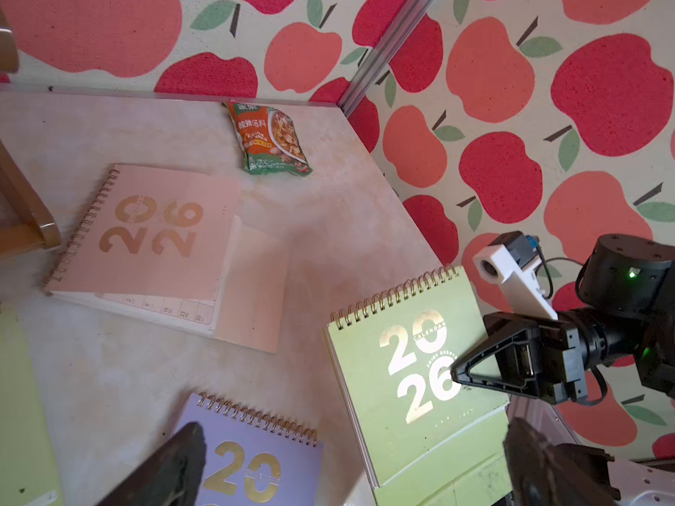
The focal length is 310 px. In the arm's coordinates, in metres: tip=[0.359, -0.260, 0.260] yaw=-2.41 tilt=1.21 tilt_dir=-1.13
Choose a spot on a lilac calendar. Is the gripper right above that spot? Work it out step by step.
Lilac calendar: at (255, 500)
Going straight down, the gripper lands at: (165, 479)
Offset right in the picture ≈ 0.081 m
Offset up in the picture ≈ -0.013 m
Picture right, in the arm's axes = (cos(yaw), sin(yaw)) = (cos(-2.41), sin(-2.41)) = (-0.744, -0.668)
Picture up, in the arm's axes = (-sin(yaw), cos(yaw)) = (0.668, -0.744)
Move = offset right * picture right + offset up * picture up = 0.081 * (-0.744, -0.668) + (-0.013) * (0.668, -0.744) = (-0.069, -0.044) m
New position = tip + move = (0.359, -0.260) + (-0.069, -0.044) = (0.290, -0.304) m
Length of the move = sqrt((-0.069)^2 + (-0.044)^2) = 0.082 m
Lined up (within 0.02 m)? 0.082 >= 0.02, so no
